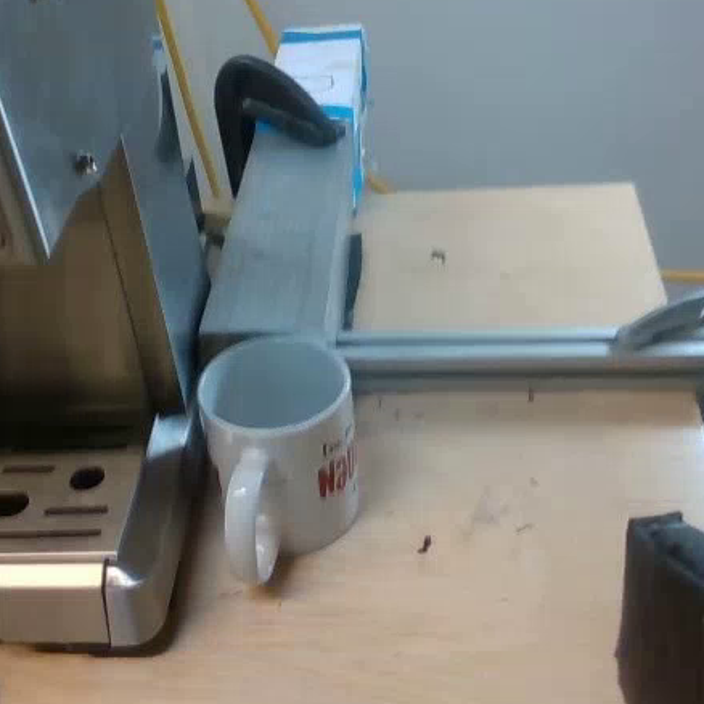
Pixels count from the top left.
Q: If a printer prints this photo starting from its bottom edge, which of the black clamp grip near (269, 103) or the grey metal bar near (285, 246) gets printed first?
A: The grey metal bar
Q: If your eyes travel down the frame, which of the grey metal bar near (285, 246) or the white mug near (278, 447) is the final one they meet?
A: The white mug
